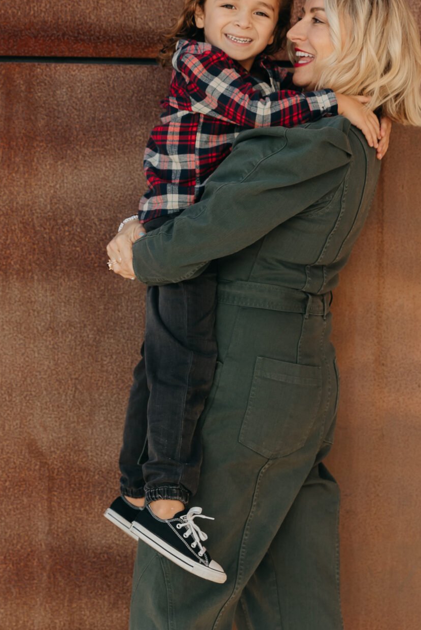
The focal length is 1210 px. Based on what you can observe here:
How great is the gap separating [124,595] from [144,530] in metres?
0.75

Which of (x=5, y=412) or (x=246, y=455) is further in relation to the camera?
(x=5, y=412)

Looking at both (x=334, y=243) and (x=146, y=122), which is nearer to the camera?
(x=334, y=243)

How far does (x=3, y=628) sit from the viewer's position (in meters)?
3.43

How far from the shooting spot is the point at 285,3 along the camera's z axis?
2981 mm

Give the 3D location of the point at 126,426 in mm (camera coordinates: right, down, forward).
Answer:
(-200, 265, 2915)

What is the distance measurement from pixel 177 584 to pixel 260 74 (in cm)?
123

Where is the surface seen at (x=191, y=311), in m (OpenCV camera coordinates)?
(-0.04, -0.01, 2.76)

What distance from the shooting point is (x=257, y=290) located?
2.79 meters

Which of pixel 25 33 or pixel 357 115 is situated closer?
pixel 357 115

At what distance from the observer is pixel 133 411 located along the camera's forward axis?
2.94 metres

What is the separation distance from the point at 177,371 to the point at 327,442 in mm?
513

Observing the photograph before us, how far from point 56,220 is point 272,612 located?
47.9 inches

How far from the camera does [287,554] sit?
3.03m

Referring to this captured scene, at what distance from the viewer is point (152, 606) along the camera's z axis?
280 cm

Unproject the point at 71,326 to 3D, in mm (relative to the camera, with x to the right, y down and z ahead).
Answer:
(-386, 32, 3396)

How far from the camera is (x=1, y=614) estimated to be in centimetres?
343

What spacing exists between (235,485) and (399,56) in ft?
3.54

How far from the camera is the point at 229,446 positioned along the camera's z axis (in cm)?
276

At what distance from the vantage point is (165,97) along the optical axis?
3.35 m

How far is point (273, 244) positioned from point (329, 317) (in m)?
0.28
